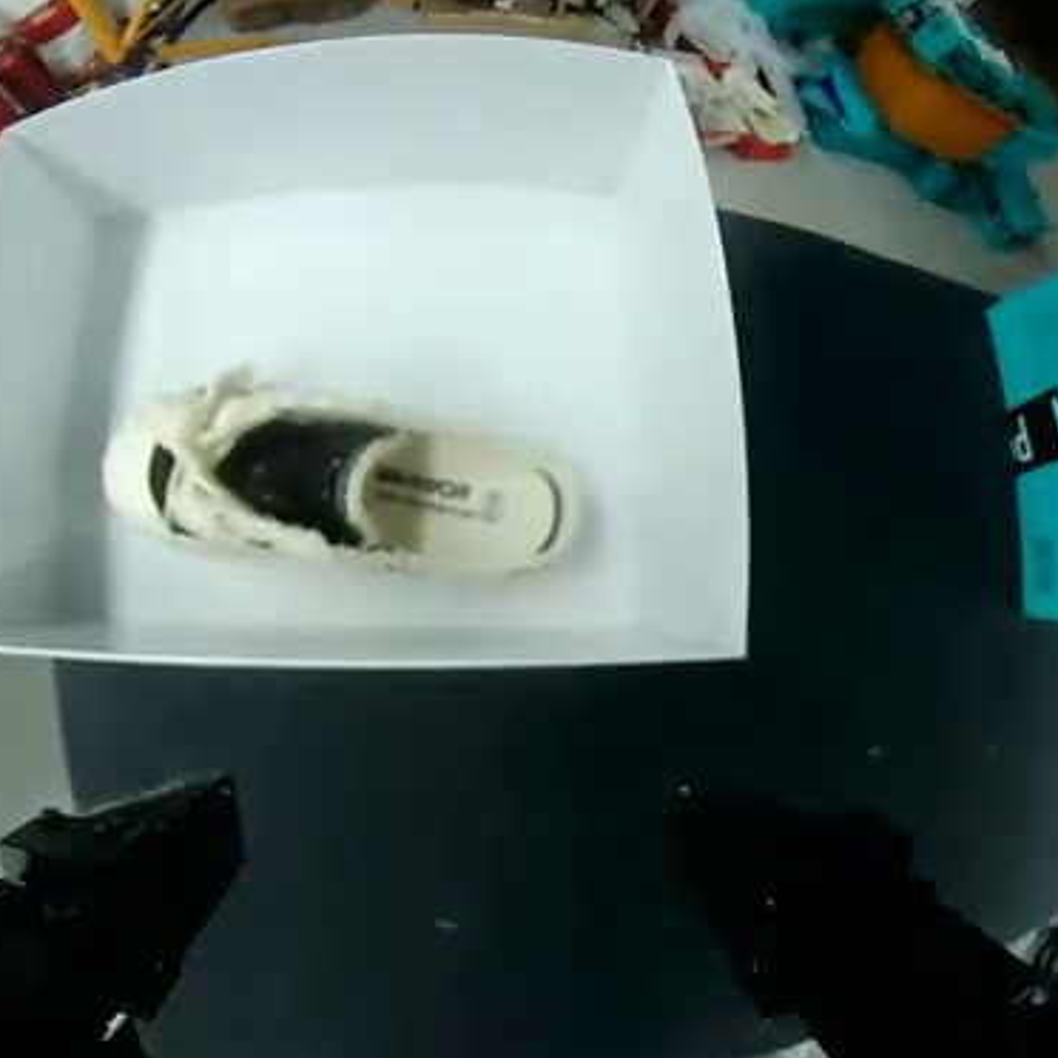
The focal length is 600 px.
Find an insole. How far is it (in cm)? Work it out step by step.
Pixel: (465, 504)
Edge pixels: (448, 560), (479, 445)
Span in the image = sqrt((479 - 448)^2 + (560 - 445)^2) = 119 px
Actual span ≈ 6.3 cm
Depth = focal length * actual span / span in the image = 600 * 6.3 / 119 = 31.8 cm
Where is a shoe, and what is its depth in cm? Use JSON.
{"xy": [223, 465], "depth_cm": 27.7}
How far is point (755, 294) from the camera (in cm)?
34.7
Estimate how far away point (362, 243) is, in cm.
33.6
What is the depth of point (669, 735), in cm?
35.0
